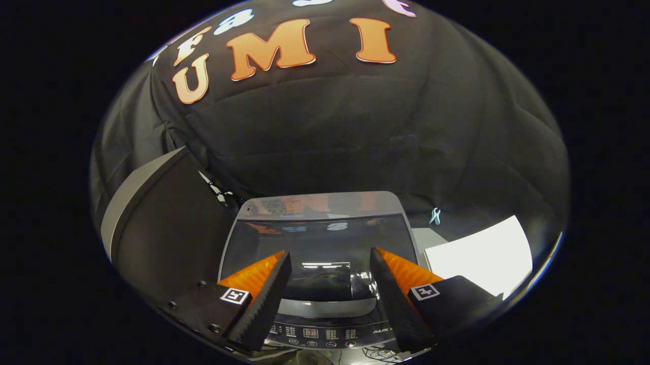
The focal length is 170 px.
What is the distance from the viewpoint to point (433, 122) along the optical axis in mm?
601

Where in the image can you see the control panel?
(325, 333)

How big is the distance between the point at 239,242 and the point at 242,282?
0.25 m

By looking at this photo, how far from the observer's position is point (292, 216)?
1.082 ft

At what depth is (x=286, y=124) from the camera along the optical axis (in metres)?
0.68

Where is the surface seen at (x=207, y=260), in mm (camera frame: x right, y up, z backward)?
(-257, -173, -252)

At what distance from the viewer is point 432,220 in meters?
1.01

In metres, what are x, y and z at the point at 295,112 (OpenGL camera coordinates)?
(-0.145, 0.383, -0.637)

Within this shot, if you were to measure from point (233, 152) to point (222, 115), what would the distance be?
26.3 centimetres

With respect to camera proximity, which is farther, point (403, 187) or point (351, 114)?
point (403, 187)

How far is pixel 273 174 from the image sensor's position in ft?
3.01

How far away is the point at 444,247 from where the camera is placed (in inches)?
12.44

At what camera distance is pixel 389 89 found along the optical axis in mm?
532

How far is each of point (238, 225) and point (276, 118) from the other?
0.57 meters

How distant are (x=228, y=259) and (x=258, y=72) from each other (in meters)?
0.77

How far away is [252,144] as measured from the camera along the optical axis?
30.37 inches

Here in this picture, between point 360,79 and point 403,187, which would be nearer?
point 360,79
